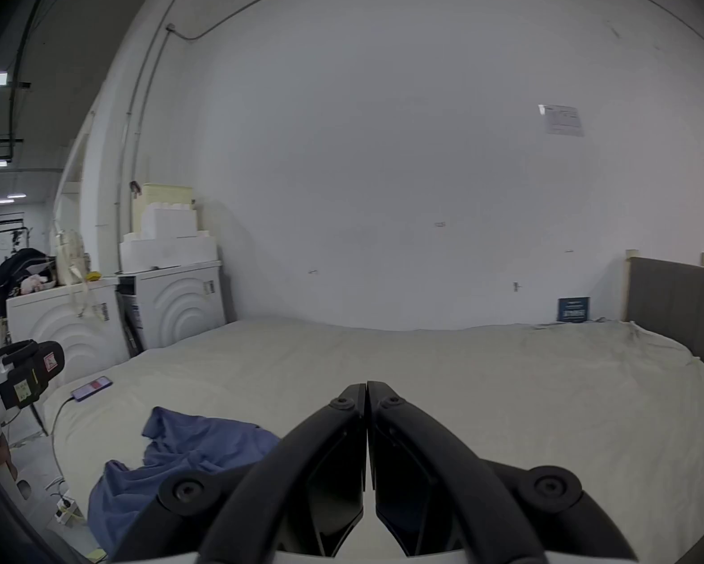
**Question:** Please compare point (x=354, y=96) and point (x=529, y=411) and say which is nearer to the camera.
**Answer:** Point (x=529, y=411)

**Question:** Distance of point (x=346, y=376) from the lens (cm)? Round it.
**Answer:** 73 cm

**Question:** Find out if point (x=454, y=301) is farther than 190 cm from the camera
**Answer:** No

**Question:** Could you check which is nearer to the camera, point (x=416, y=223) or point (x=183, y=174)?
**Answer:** Point (x=416, y=223)

